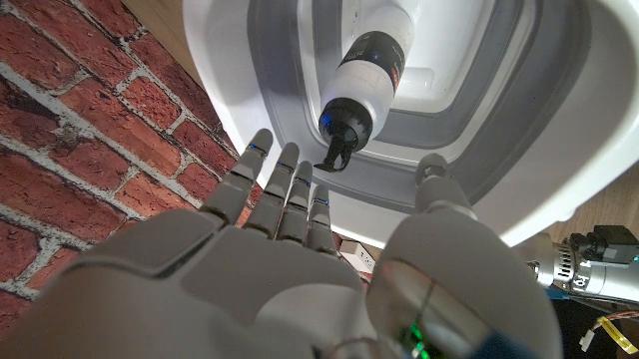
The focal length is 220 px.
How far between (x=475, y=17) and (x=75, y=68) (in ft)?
1.831

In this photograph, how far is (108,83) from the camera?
0.375 m

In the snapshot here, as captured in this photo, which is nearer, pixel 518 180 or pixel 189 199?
pixel 518 180

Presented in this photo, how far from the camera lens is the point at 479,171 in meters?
0.201

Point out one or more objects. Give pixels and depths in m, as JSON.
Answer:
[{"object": "white bottle", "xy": [371, 72], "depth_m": 0.183}]

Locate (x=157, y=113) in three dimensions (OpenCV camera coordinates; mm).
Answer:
(-318, -131, 424)

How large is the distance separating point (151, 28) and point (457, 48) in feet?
1.669

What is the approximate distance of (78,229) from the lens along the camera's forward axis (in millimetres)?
335

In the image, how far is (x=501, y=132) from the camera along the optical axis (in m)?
0.179

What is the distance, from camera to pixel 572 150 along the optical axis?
116mm

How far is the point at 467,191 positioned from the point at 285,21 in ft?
0.701

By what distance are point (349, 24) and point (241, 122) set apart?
0.543ft

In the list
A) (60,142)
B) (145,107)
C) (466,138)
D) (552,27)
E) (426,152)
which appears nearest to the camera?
(552,27)

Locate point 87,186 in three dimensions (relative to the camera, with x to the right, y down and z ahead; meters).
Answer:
(-0.372, -0.001, 0.350)

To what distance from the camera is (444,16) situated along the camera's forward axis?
9.16 inches

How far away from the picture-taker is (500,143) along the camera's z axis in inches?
7.03

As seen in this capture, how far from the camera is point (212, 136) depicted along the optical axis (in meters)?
0.492

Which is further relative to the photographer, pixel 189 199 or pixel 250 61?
pixel 189 199
